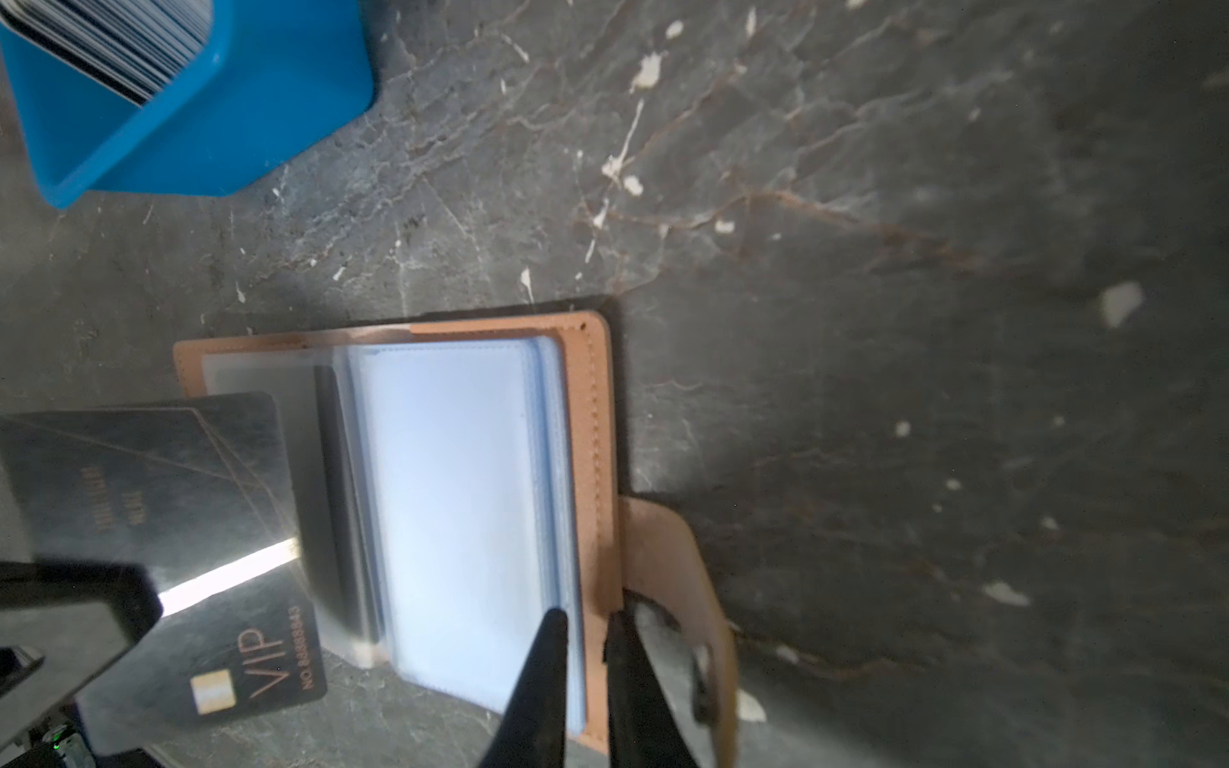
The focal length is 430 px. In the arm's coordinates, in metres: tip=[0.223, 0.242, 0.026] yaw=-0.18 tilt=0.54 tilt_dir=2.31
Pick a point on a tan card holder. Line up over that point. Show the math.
Tan card holder: at (637, 550)
Going straight down, the gripper lands at: (602, 603)
Offset right in the image ≈ 0.008 m
Offset up in the image ≈ 0.014 m
Image right, in the arm's axes = (cos(yaw), sin(yaw)) = (cos(-0.18), sin(-0.18)) = (0.984, -0.179)
Image up, in the arm's axes = (-sin(yaw), cos(yaw)) = (0.179, 0.984)
Move = offset right × image right + offset up × image up = 0.008 × (0.984, -0.179) + 0.014 × (0.179, 0.984) = (0.010, 0.012) m
Goal = tip + move = (0.223, 0.242) + (0.010, 0.012) = (0.233, 0.254) m
Length of the move = √(0.010² + 0.012²) = 0.016 m
Lined up before the move (within 0.02 m)? 0.016 < 0.02, so yes
